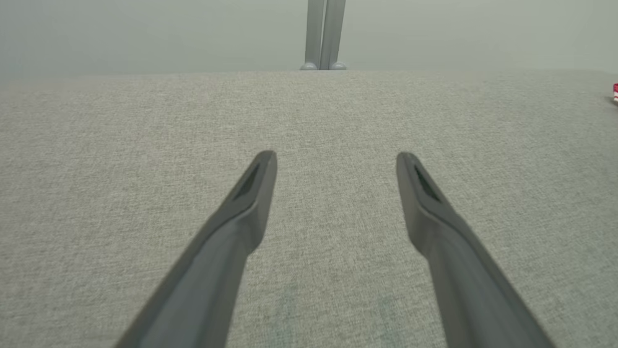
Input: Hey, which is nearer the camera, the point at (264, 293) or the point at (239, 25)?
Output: The point at (264, 293).
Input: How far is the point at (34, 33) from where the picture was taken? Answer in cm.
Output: About 52.0 centimeters.
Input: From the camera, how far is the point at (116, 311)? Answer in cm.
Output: About 14.8 centimeters.
